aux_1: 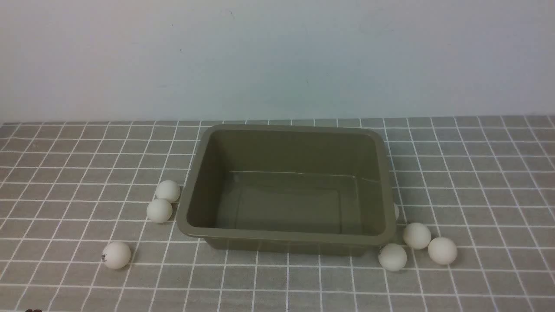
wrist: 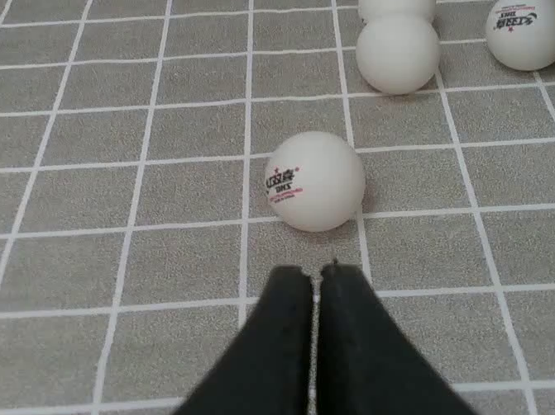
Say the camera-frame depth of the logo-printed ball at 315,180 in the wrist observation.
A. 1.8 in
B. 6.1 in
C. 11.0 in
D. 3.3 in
C. 11.0 in
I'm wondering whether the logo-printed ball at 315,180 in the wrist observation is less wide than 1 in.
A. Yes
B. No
B. No
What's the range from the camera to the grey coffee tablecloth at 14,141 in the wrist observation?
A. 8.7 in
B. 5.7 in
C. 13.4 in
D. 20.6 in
C. 13.4 in
